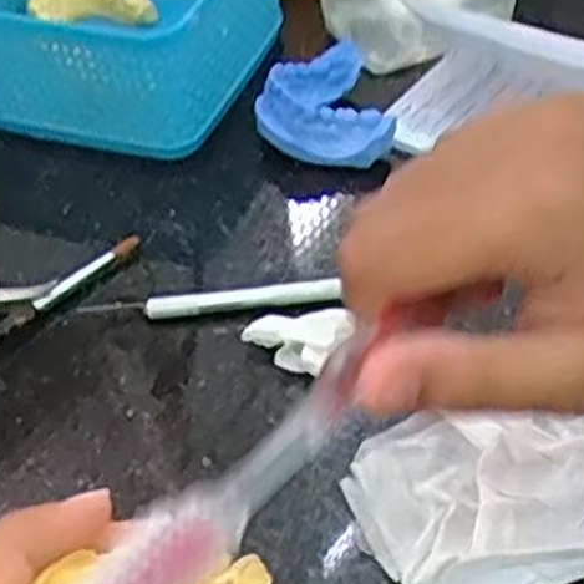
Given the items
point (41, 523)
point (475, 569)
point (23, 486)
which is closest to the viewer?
point (41, 523)

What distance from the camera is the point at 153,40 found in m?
0.410

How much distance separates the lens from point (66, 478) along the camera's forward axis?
0.333 metres

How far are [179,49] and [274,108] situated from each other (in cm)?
4.8

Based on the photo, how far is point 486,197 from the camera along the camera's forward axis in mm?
215

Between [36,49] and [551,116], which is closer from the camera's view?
[551,116]

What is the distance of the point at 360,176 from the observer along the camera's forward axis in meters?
0.438

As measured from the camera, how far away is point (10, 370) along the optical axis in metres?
0.366

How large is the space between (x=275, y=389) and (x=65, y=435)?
7.5 centimetres

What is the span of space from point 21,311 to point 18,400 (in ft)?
0.132

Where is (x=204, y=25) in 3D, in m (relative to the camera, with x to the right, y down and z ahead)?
(-0.038, -0.118, 0.438)

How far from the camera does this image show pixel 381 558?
0.300 m

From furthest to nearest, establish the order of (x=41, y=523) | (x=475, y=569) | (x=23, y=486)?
(x=23, y=486), (x=475, y=569), (x=41, y=523)

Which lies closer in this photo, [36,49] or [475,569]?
[475,569]

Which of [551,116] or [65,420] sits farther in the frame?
[65,420]

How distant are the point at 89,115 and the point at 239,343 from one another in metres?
0.148

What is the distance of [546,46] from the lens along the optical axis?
390 mm

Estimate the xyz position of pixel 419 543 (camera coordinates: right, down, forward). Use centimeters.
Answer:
(3.9, 7.8, 30.1)

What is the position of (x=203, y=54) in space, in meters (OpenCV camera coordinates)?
(-0.039, -0.106, 0.441)

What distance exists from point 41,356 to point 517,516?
18.2cm

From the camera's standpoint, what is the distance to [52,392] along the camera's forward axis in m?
0.358

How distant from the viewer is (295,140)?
437mm

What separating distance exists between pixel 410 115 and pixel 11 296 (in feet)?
0.647
